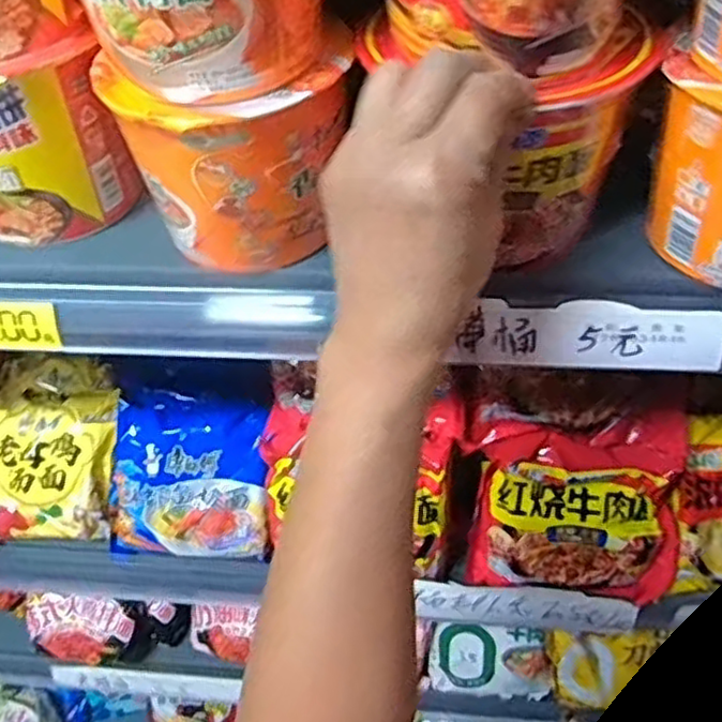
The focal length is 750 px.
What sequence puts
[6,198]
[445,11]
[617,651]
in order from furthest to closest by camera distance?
[617,651]
[6,198]
[445,11]

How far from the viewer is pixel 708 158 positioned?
0.35m

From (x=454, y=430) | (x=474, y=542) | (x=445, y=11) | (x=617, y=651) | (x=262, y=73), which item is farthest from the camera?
(x=617, y=651)

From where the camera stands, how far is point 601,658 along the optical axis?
865mm

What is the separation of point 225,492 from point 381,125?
1.471 feet

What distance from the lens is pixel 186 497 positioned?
0.67 meters

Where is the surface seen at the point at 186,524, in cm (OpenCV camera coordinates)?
(-15.7, 14.7, 67.2)

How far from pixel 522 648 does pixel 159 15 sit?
78.7cm

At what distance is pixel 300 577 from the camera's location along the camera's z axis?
318 millimetres

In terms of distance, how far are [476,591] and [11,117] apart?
1.712ft

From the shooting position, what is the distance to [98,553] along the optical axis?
715 millimetres

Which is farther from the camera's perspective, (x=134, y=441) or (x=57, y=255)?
(x=134, y=441)

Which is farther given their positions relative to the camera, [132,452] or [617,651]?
[617,651]

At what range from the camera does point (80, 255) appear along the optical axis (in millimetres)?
457

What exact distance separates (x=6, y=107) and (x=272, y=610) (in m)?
0.28

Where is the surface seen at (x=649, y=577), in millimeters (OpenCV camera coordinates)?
(246, 185, 637)

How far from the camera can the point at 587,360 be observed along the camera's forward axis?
0.41 metres

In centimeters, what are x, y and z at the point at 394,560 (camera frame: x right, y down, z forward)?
(1.5, 8.7, 32.5)

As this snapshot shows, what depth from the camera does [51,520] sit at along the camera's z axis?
0.70 meters

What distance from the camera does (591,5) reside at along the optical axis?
308 mm

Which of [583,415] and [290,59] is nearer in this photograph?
[290,59]

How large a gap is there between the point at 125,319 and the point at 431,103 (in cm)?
24.5

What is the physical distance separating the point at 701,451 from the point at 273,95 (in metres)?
0.45
